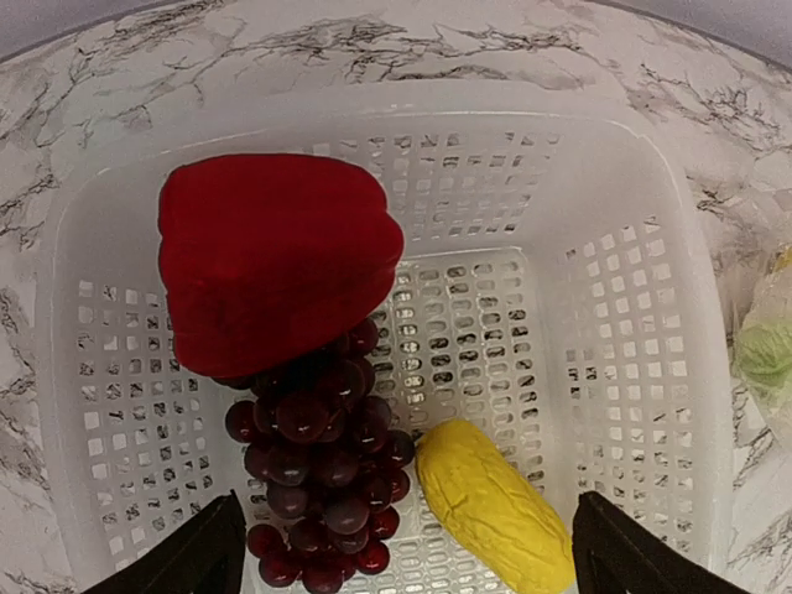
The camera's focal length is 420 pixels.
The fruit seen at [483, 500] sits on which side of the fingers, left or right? right
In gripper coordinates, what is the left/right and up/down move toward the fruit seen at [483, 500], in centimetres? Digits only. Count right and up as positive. 3, -6
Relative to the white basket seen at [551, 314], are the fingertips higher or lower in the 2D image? Lower.
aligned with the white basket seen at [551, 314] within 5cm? No.
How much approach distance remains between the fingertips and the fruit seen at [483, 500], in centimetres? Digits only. 6
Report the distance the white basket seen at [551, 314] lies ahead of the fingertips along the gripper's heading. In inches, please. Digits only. 5
